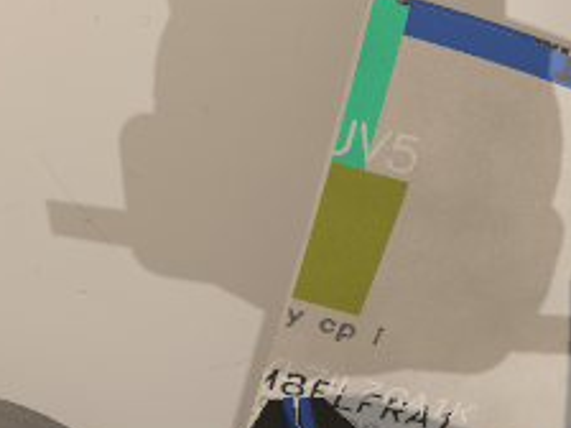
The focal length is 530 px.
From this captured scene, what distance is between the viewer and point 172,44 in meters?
0.11

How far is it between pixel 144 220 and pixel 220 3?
0.06 meters

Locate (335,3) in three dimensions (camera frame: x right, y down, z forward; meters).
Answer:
(0.011, -0.043, 0.104)

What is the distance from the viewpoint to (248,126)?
12.0cm

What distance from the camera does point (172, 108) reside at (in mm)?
121

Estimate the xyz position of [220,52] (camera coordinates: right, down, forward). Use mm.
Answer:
(-14, -36, 113)

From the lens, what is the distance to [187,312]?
0.15 meters

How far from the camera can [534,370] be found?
0.368 feet

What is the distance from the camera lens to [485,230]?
9.8 centimetres

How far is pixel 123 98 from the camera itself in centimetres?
12.2

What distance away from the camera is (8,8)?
11.5 centimetres

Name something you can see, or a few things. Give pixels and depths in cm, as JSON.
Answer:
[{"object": "book", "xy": [534, 276], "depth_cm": 10.1}]
